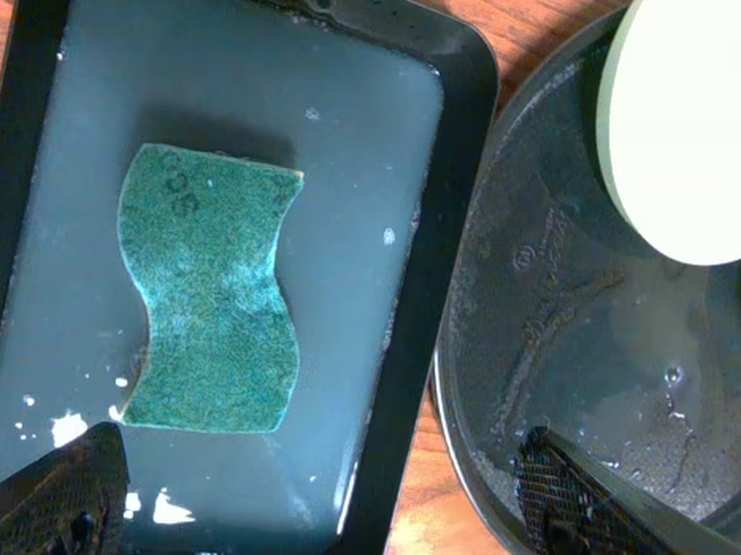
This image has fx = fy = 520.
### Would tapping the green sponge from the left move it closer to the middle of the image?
yes

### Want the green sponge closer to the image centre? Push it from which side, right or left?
left

